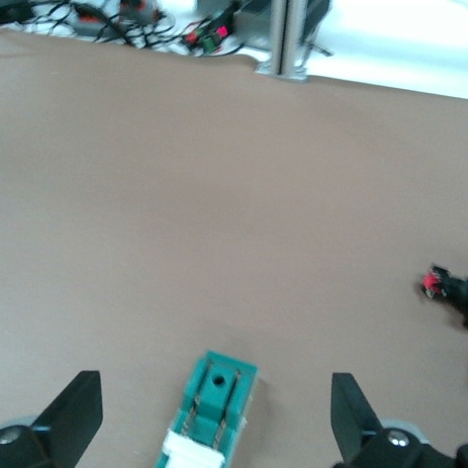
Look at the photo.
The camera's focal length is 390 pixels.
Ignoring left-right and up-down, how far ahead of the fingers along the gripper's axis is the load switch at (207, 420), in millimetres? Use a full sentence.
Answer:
The axial distance from the jaws to the load switch at (207, 420) is 99 millimetres.
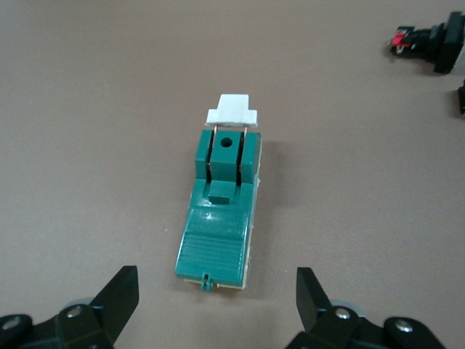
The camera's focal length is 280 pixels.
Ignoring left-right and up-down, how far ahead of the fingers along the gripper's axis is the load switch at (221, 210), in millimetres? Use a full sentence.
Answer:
The axial distance from the jaws to the load switch at (221, 210) is 32 millimetres.
